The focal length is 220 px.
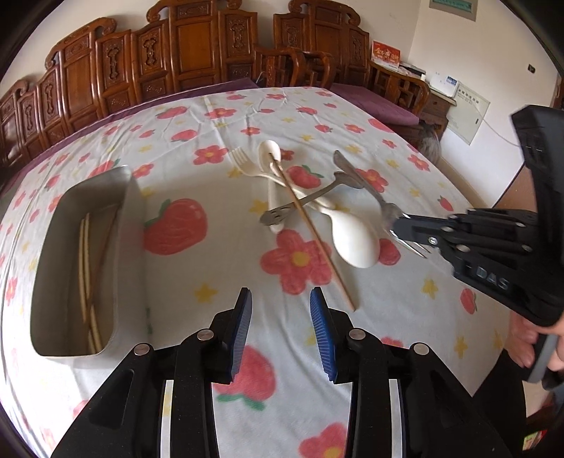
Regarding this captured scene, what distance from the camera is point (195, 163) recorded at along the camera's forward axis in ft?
0.931

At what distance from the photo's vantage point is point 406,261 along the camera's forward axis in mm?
213

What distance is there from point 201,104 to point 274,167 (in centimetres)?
34.8

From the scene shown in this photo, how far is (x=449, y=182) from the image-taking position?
13.19 inches

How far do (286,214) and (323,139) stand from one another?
0.692ft

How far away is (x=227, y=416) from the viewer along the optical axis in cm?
11.8

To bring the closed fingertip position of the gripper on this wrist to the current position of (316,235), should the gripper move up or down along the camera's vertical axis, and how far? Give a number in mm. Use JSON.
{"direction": "up", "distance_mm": 39}

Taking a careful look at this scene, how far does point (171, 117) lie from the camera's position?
15.35 inches

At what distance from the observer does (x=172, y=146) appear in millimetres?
312

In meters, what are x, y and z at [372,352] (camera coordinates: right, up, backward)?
(0.031, -0.039, -0.063)

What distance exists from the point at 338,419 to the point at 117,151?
1.696ft

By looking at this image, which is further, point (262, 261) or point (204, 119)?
point (204, 119)

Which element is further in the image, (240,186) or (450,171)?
(450,171)

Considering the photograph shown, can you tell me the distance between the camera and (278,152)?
28.2 centimetres

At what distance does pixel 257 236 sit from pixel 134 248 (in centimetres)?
12.3

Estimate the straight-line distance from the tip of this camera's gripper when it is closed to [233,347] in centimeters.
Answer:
6.2

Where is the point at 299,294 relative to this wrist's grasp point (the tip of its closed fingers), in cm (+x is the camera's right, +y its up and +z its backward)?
(1.5, -1.2, -5.3)

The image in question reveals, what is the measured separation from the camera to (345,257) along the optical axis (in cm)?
20.5

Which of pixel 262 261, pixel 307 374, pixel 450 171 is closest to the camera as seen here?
pixel 307 374

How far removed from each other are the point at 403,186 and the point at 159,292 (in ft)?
1.157

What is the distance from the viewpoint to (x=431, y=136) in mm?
1230

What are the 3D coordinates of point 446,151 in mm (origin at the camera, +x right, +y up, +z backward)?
(1330, 717, -1273)

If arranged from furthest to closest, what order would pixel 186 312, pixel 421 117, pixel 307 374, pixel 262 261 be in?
pixel 421 117
pixel 262 261
pixel 186 312
pixel 307 374

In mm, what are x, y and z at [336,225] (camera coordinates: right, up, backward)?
(53, 14, -204)

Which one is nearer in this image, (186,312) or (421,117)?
(186,312)

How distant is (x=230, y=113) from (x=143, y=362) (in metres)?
0.469

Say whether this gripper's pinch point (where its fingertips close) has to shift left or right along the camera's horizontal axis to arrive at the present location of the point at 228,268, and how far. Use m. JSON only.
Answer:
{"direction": "left", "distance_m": 0.048}
